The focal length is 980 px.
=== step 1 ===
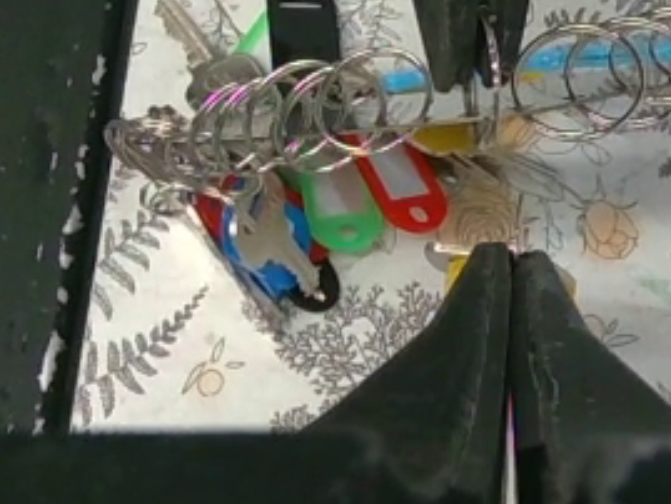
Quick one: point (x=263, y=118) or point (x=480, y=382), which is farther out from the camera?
Point (x=263, y=118)
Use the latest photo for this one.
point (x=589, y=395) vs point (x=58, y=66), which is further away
Point (x=58, y=66)
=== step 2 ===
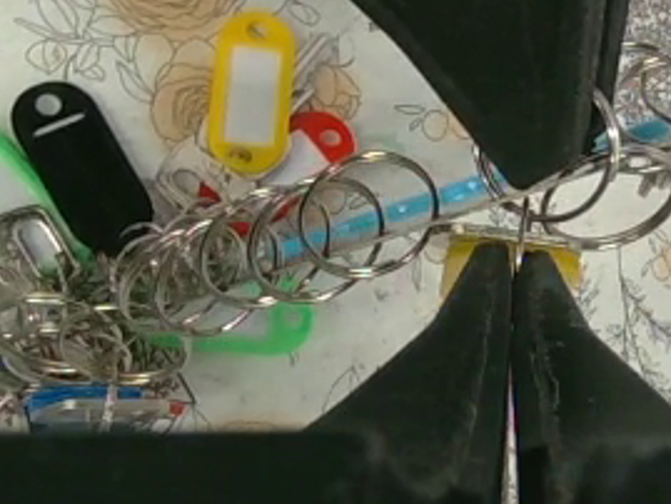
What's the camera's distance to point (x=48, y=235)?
Around 26.5 centimeters
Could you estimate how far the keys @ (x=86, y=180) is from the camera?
Around 26.5 centimeters
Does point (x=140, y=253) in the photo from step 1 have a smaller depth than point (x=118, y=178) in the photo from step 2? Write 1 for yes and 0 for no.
0
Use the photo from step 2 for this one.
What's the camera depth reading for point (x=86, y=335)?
Around 26.8 centimeters
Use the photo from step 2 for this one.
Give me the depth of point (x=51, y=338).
Around 26.5 centimeters
